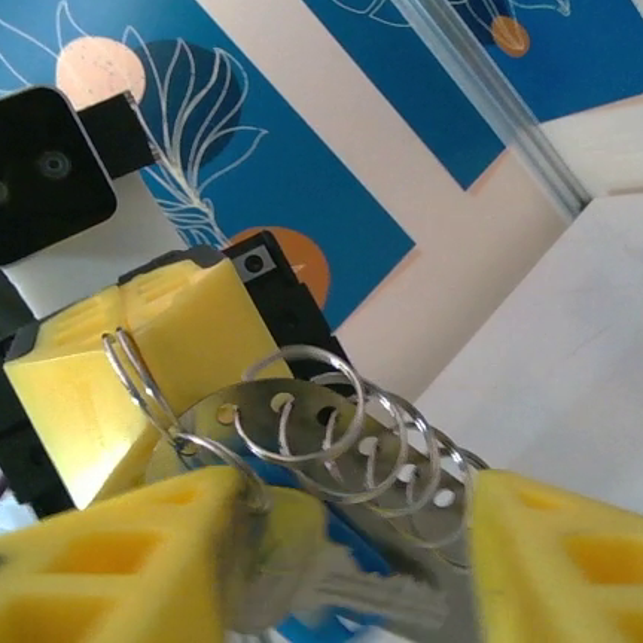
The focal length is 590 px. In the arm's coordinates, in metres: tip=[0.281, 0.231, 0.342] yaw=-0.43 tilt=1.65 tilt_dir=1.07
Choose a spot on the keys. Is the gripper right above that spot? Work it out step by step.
Keys: pixel (377, 594)
Where the gripper would land: (359, 494)
Error right in the picture ≈ -0.012 m, after correcting for the viewing angle (in raw pixels, the point is right of the landing spot)
Error up in the picture ≈ 0.001 m
Picture right, in the arm's axes = (cos(yaw), sin(yaw)) = (cos(-0.43), sin(-0.43)) = (0.909, -0.417)
Picture up, in the arm's axes = (-sin(yaw), cos(yaw)) = (0.417, 0.909)
Move = error right × picture right + error up × picture up = -0.012 × (0.909, -0.417) + 0.001 × (0.417, 0.909) = (-0.010, 0.006) m
Goal = tip + move = (0.281, 0.231) + (-0.010, 0.006) = (0.271, 0.237) m
Distance to move = √((-0.010)² + 0.006²) = 0.012 m
Lined up (within 0.02 m)? 0.012 < 0.02, so yes
